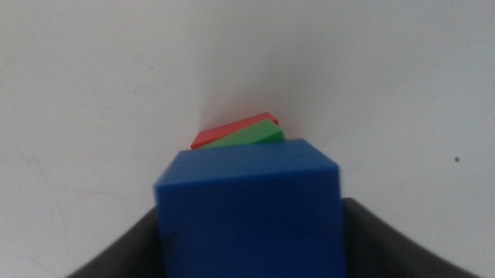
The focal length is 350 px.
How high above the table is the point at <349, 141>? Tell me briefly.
Relative to the table, the height of the point at <349, 141> is 0mm.
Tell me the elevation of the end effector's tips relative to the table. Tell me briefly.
The fingertips are 132mm off the table.
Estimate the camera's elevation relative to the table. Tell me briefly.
The lens's height over the table is 245mm.
